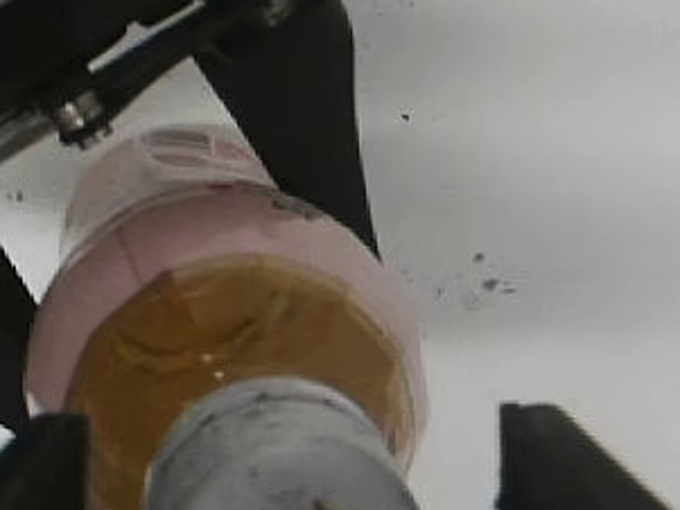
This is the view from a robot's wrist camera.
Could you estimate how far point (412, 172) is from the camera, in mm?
About 334 mm from the camera.

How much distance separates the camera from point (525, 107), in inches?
Approximately 13.3 in.

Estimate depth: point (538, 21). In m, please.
Looks like 0.334 m.

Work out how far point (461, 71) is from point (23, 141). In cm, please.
~17.4 cm

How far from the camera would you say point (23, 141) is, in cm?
Point (23, 141) sits about 18.8 cm away.

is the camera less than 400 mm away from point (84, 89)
yes

